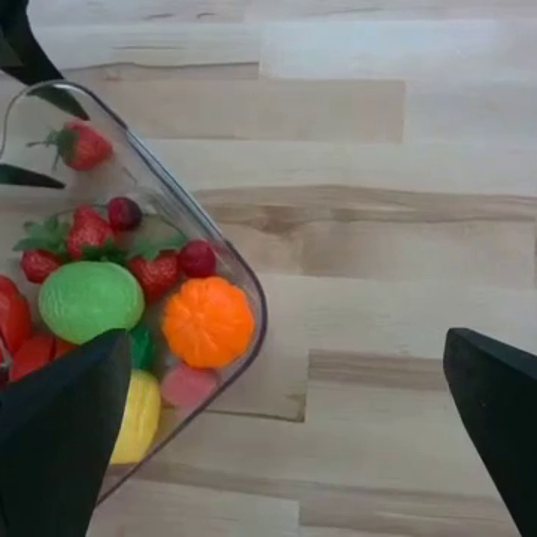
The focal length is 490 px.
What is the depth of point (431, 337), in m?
0.29
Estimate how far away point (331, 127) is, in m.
0.32
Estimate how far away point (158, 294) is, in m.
0.29
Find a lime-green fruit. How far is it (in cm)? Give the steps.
Location: (90, 293)
Edge pixels: (40, 314), (137, 284)
Apparent size = √((137 - 40)² + (314 - 284)²) = 102 px
True size ≈ 5.6 cm
Distance = focal length · true size / apparent size = 490 · 5.6 / 102 = 26.9 cm
